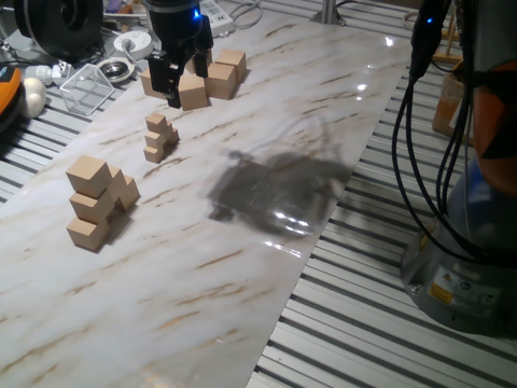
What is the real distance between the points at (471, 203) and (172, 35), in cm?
48.4
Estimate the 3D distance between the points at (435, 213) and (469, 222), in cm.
5.9
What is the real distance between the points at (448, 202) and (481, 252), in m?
0.082
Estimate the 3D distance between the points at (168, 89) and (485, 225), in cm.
49.4
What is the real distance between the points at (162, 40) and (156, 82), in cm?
6.3
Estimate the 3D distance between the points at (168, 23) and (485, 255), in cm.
54.5
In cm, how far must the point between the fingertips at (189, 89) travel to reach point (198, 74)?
4.2
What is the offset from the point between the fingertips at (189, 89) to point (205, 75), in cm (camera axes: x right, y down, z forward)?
2.6, -2.8, 1.9
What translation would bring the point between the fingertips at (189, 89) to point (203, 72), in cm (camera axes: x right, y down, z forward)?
2.2, -3.3, 1.6
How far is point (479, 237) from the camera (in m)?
0.663
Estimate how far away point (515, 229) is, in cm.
65.1
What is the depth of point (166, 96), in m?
0.792
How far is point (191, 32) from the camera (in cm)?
73.0
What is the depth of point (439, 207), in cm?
71.6
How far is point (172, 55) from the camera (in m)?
0.747
